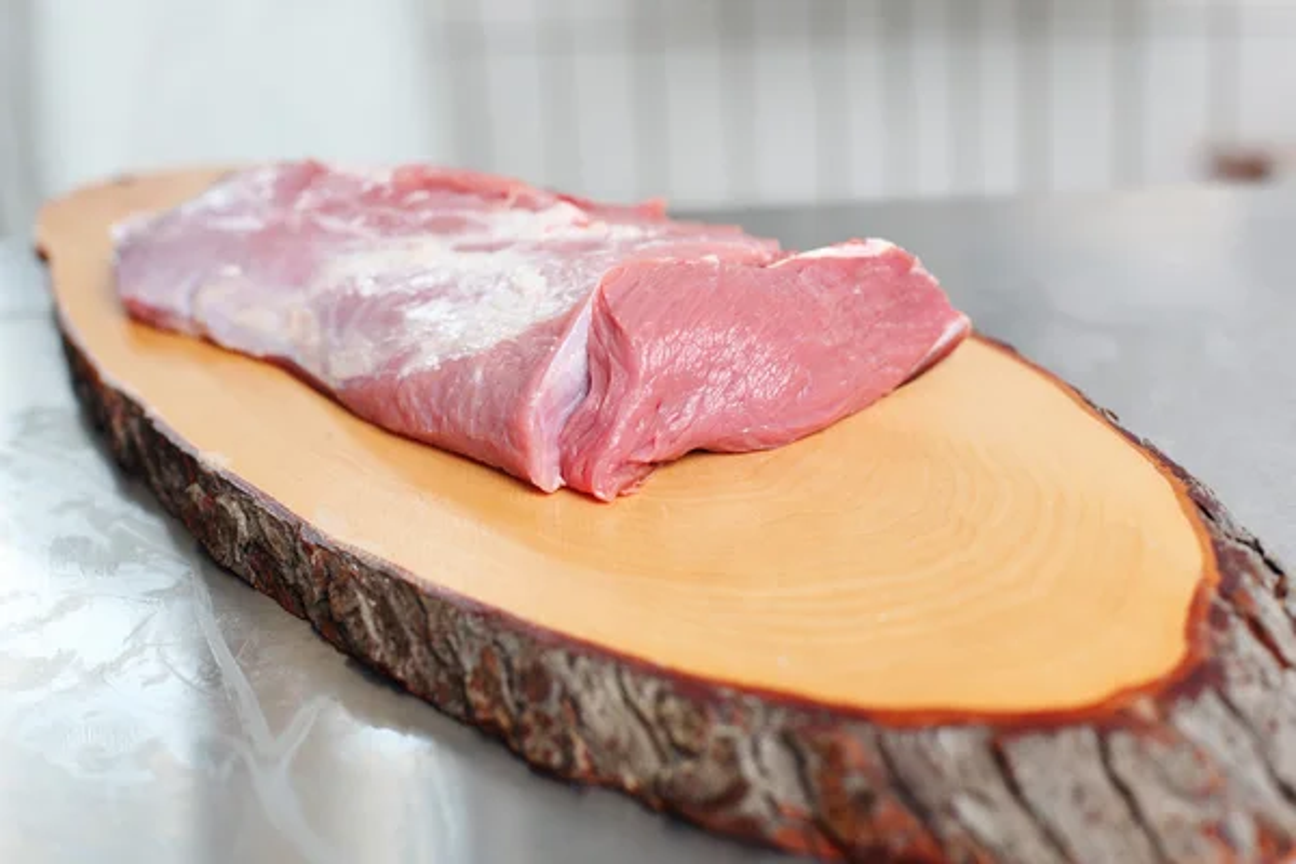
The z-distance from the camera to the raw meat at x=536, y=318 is 23.1 inches.
